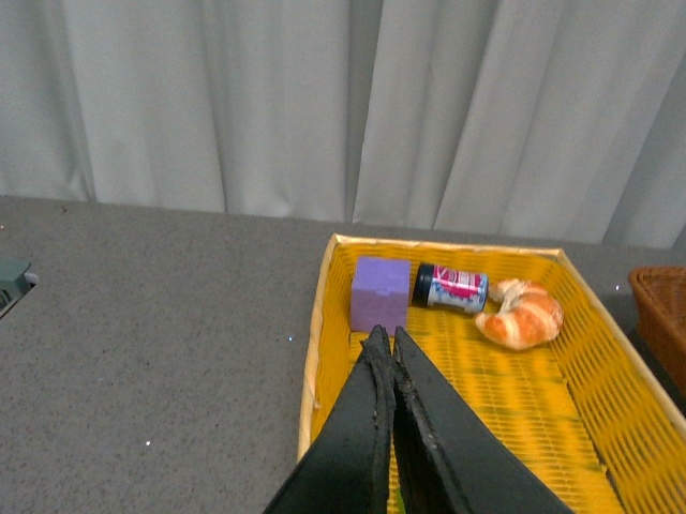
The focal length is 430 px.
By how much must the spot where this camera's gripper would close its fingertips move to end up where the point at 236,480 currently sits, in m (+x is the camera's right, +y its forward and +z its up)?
(-0.093, 0.229, -0.151)

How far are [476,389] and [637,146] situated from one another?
0.431m

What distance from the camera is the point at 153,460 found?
340 millimetres

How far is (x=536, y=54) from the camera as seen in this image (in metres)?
0.502

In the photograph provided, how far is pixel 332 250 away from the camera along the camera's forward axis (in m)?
0.494

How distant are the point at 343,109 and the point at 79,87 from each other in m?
0.351

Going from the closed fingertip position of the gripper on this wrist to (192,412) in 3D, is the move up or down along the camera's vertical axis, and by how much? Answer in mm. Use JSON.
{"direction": "down", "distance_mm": 115}

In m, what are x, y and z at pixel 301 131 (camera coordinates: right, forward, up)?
(-0.055, 0.577, 0.178)

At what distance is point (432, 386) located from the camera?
3.03 inches

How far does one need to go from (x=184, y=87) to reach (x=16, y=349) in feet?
1.176

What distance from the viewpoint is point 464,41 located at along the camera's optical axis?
513 mm

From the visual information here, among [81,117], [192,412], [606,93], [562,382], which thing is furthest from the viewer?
[81,117]

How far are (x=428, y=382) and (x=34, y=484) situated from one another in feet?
1.238

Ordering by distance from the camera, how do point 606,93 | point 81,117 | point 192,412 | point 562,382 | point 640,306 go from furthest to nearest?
point 81,117
point 606,93
point 640,306
point 562,382
point 192,412

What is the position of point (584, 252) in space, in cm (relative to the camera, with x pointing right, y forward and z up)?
(36.8, 64.7, 1.7)

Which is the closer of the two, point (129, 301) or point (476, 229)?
point (129, 301)

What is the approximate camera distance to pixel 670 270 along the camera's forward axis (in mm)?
494

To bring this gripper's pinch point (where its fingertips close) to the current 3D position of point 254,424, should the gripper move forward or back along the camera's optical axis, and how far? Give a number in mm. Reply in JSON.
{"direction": "forward", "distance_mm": 270}

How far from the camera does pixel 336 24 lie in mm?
499

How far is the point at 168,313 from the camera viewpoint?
47.8cm

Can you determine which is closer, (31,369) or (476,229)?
(31,369)

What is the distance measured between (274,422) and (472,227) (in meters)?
0.435

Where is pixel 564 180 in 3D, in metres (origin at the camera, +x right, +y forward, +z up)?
(0.319, 0.612, 0.119)

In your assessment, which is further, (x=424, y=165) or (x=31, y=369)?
(x=424, y=165)

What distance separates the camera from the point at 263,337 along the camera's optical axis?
0.456 meters

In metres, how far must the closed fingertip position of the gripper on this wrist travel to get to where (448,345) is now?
0.376

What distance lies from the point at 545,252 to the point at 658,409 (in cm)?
22.3
